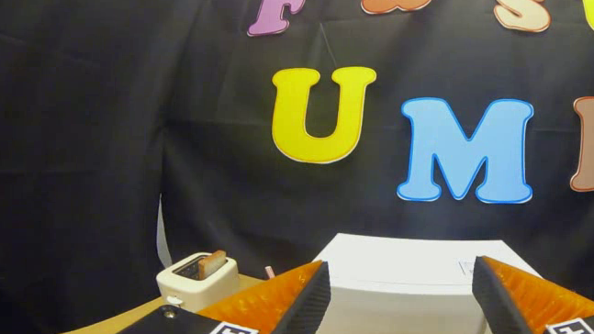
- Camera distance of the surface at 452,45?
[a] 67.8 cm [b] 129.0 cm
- [a]
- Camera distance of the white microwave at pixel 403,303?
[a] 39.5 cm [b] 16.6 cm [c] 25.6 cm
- [a]
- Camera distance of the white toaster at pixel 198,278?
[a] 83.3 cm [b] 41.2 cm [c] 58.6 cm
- [c]
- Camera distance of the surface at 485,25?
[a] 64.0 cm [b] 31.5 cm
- [a]
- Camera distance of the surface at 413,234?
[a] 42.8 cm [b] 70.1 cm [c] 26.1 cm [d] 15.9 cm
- [b]
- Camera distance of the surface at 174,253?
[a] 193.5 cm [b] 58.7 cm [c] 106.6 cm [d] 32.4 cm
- [c]
